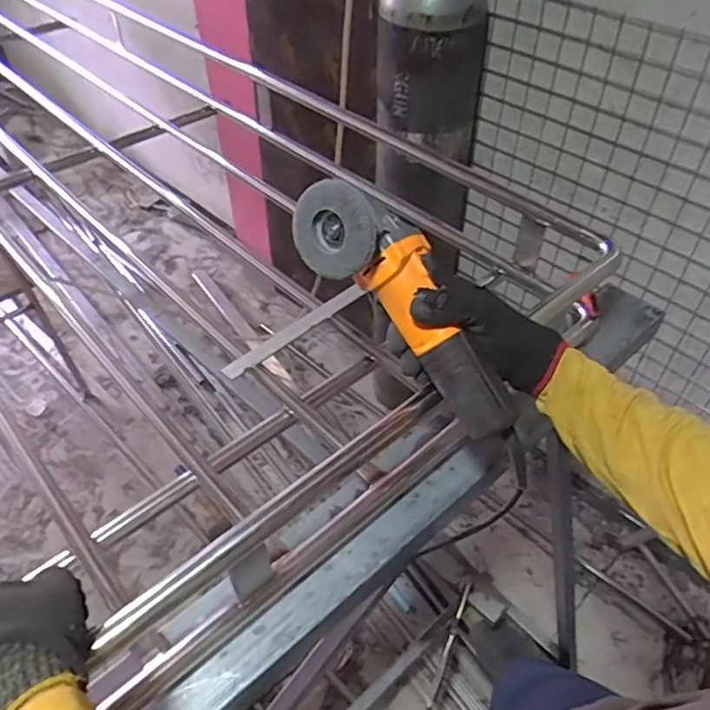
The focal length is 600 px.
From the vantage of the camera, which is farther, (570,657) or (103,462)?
(103,462)

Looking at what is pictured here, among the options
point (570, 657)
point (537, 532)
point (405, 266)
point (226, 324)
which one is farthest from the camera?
point (226, 324)

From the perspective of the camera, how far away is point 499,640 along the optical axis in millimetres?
1439

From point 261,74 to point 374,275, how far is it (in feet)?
2.77

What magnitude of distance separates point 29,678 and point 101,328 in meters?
2.23

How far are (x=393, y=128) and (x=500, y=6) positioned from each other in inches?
12.32

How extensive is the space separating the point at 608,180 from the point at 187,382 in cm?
152.7

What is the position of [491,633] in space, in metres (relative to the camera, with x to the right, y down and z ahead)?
(0.333, 0.677, 1.459)

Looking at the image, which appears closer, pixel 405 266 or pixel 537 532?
pixel 405 266

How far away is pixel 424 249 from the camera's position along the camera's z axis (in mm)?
571

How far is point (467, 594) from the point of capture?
133.5cm

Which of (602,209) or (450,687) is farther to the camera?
(450,687)

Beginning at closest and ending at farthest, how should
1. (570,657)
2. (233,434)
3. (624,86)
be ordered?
1. (624,86)
2. (570,657)
3. (233,434)

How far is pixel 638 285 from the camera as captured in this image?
1.32 meters

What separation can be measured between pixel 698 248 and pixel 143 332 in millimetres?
1895

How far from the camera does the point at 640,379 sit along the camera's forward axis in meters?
1.48

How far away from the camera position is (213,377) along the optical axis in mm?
2133

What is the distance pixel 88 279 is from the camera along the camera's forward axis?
2.65m

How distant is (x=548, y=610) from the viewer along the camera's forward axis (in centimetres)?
152.3

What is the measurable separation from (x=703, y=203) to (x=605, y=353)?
19.33 inches

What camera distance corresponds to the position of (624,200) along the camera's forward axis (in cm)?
124.9

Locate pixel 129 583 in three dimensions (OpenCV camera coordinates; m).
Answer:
(-0.621, 0.631, 1.652)

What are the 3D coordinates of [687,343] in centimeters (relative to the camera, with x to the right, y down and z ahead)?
(73.2, -2.6, 131.7)
